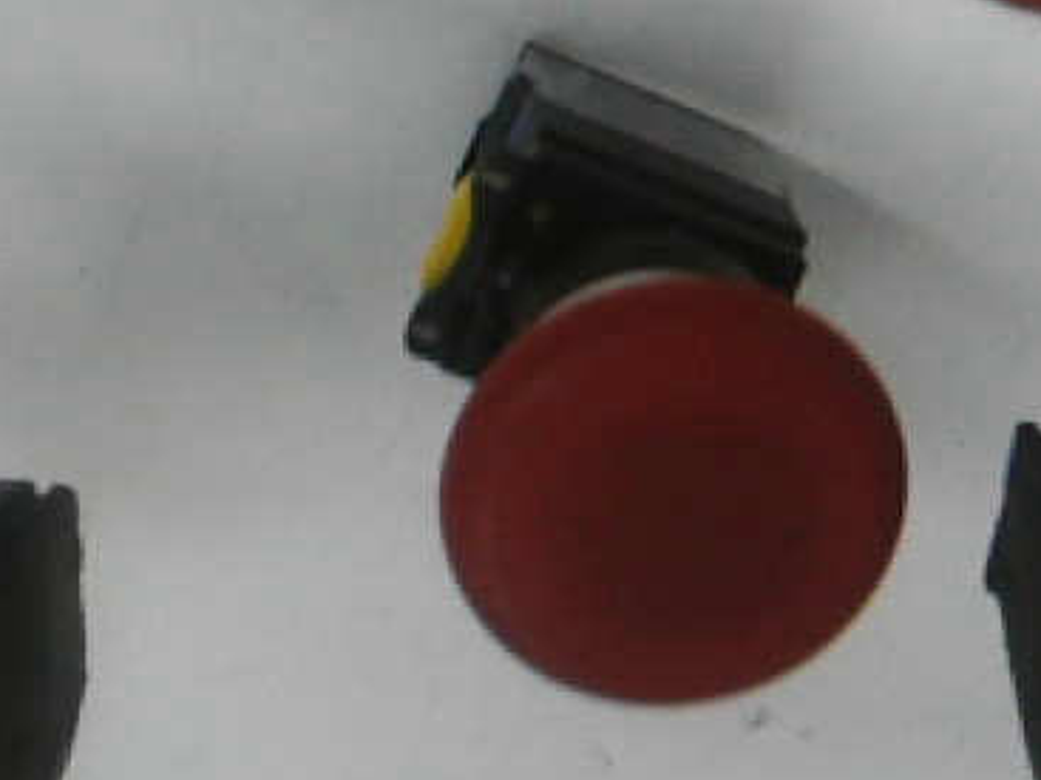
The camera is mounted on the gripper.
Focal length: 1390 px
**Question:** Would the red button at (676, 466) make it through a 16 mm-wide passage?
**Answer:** Nope.

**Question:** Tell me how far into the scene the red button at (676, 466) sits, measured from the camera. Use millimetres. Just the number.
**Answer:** 111

